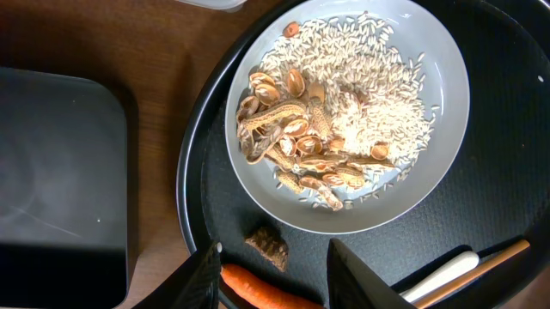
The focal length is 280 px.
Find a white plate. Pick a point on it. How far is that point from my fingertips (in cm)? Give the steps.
Where the fingertips would meet: at (272, 253), depth ~ 9.5 cm
White plate: at (421, 35), depth ~ 20.2 cm
Forward = object depth - fingertip depth = 20.2 - 9.5 = 10.7 cm
Right of the fingertips ~ 10.7 cm
Down from the fingertips ~ -12.1 cm
Total distance = sqrt(forward**2 + right**2 + down**2) = sqrt(10.7**2 + 10.7**2 + (-12.1)**2) = 19.4 cm
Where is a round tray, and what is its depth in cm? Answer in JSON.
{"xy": [485, 207], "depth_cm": 26.8}
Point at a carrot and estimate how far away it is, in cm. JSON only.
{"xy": [273, 295], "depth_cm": 26.5}
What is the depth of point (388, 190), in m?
0.249
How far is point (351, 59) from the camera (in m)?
0.204
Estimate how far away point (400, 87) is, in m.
0.215
